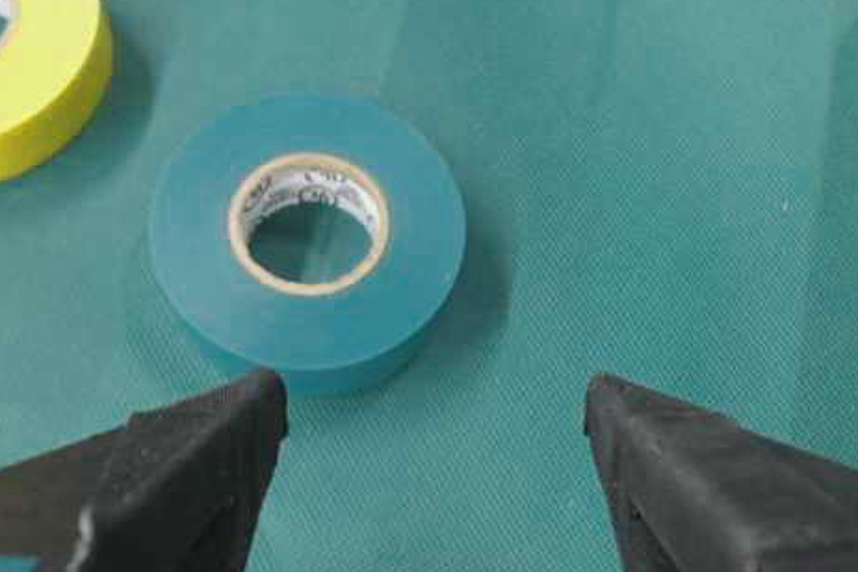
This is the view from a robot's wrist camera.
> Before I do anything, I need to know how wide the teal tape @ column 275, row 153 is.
Roughly 71 millimetres.
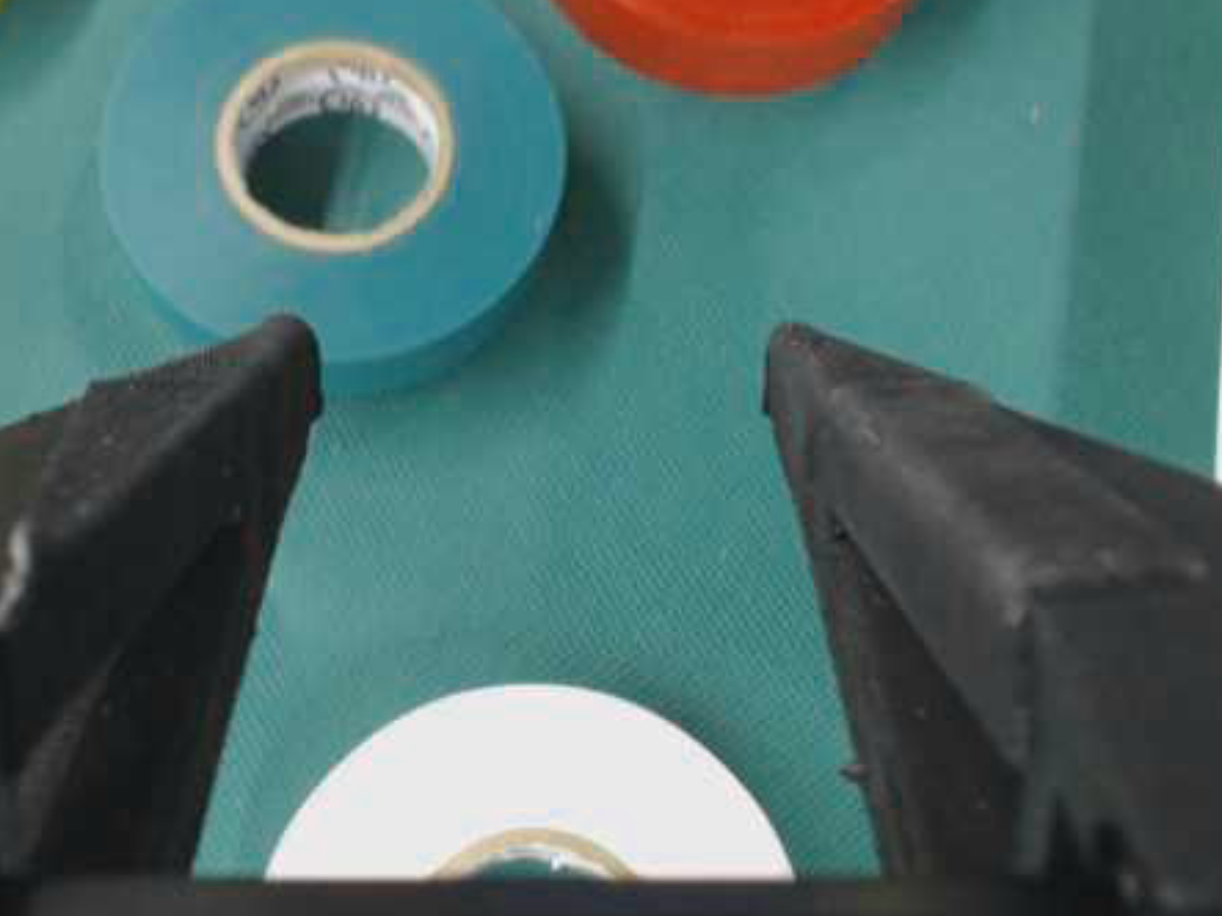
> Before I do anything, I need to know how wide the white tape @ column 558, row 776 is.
Roughly 23 millimetres.
